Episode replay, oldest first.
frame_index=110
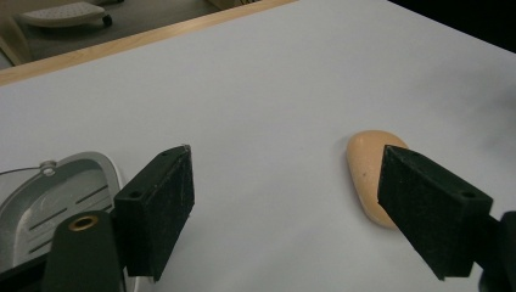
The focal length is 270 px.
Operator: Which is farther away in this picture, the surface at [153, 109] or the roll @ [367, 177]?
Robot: The surface at [153, 109].
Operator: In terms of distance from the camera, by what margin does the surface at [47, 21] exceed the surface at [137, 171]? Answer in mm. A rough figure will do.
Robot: Roughly 1195 mm.
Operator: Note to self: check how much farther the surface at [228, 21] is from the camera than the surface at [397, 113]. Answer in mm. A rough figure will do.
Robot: Roughly 123 mm.
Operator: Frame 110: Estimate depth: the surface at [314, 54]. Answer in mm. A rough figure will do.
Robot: Roughly 354 mm.
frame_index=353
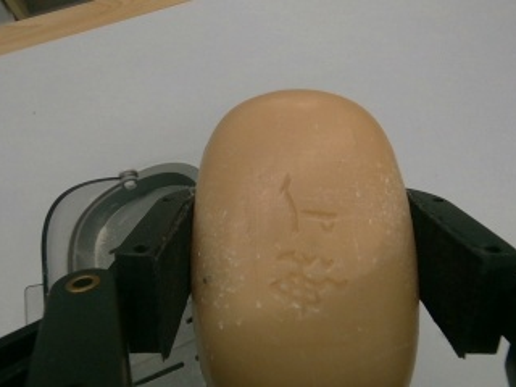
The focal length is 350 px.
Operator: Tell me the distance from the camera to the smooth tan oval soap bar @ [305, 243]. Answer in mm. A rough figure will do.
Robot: Roughly 73 mm.
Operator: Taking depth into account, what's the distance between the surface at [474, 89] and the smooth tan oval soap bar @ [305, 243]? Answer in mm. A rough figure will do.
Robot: Roughly 276 mm.
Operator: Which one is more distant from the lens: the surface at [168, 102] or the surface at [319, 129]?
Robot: The surface at [168, 102].
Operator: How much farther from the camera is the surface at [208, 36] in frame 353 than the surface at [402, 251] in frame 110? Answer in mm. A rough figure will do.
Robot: 114 mm.
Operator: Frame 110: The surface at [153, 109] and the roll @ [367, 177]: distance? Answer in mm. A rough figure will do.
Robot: Roughly 219 mm.
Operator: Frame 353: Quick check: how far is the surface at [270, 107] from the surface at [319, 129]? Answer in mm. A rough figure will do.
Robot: Roughly 15 mm.
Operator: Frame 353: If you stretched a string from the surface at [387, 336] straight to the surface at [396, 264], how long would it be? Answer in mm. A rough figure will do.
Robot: Roughly 15 mm.
